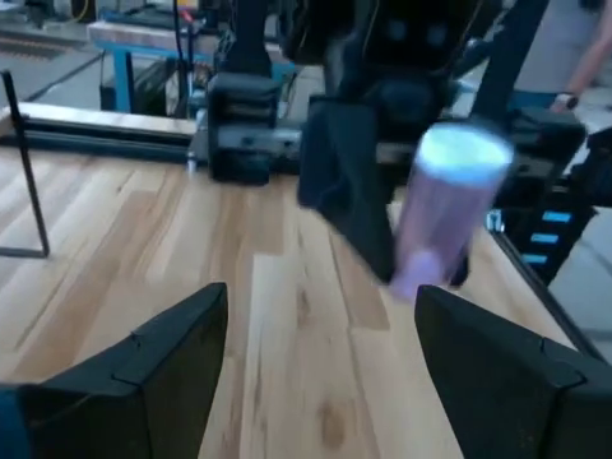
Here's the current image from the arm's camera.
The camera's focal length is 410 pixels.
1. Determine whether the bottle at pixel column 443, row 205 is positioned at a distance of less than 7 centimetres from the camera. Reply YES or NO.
NO
